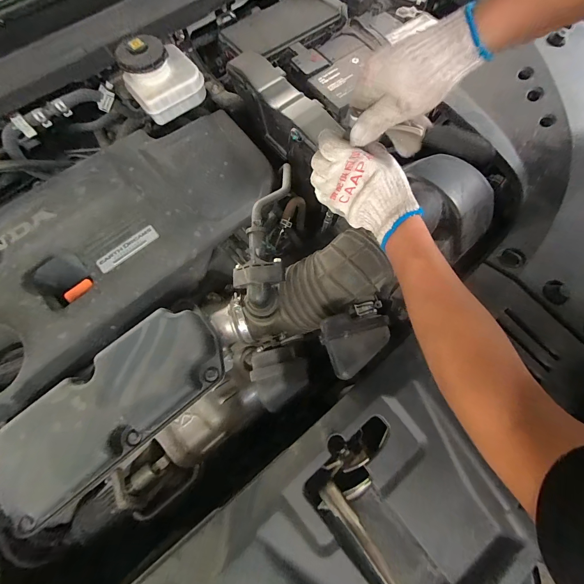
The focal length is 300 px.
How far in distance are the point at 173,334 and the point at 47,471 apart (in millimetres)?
198

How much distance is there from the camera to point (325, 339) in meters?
0.369

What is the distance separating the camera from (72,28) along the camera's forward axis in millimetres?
452

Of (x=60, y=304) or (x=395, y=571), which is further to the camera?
(x=60, y=304)

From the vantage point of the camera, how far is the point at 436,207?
0.392m

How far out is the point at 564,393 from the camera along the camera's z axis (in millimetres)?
329

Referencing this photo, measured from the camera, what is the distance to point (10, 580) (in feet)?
1.489

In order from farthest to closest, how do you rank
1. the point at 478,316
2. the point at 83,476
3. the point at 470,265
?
the point at 470,265, the point at 83,476, the point at 478,316

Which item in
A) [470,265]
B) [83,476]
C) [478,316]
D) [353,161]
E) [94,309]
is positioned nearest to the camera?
[478,316]

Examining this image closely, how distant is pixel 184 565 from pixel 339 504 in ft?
0.555

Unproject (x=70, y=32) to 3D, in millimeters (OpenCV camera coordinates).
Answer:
(-325, -388, 453)

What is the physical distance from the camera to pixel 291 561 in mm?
327

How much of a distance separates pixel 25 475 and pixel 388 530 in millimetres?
421

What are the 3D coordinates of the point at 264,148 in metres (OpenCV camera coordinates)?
(-0.050, -0.281, 0.570)

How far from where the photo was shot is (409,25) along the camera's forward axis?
488mm

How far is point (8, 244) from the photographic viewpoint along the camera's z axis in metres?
0.462

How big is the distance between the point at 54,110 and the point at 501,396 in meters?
0.704

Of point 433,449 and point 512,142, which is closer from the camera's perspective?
point 433,449

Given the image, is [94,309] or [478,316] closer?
[478,316]

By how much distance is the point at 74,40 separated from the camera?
45.7 cm

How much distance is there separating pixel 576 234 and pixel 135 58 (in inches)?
26.71

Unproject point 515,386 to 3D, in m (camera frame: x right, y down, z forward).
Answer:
(0.179, 0.074, 0.229)

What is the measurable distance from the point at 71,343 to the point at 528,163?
2.254 ft
